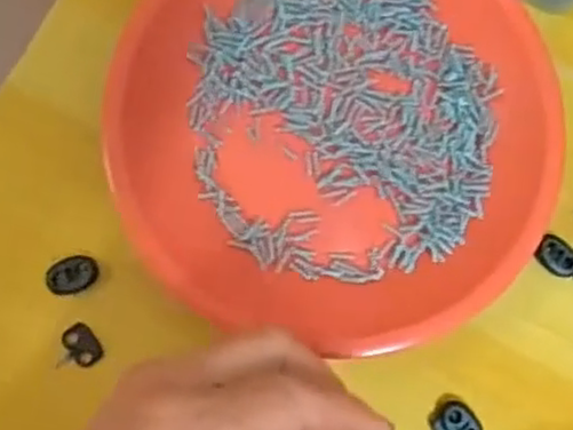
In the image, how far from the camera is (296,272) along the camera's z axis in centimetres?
34.9

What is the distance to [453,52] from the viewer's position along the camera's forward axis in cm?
36.4

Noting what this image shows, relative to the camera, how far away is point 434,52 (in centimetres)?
36.5

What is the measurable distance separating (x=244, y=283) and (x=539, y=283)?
135 mm

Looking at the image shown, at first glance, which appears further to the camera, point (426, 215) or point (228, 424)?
point (426, 215)

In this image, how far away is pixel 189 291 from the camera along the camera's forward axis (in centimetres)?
32.4

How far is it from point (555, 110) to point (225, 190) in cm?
15.0

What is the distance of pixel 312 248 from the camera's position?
354mm

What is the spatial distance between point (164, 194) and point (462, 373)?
155mm

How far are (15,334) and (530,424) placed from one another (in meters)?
0.229

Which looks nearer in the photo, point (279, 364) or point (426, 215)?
point (279, 364)

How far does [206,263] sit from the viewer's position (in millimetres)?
336

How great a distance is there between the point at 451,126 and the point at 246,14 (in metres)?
0.108

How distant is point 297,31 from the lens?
1.195 ft

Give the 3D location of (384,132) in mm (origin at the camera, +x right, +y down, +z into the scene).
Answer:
(45, -38, 360)

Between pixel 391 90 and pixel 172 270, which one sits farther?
pixel 391 90

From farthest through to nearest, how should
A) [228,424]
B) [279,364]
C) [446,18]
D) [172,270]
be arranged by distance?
1. [446,18]
2. [172,270]
3. [279,364]
4. [228,424]

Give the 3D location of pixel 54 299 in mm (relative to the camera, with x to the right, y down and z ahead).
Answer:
(-100, 36, 345)

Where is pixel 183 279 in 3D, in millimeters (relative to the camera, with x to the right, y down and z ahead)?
(-42, 26, 326)

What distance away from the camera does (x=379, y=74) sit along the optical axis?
363mm

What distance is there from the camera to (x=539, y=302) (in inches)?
14.06

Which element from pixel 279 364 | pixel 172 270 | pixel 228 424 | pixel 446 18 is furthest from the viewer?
pixel 446 18

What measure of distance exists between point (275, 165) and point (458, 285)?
3.83 inches
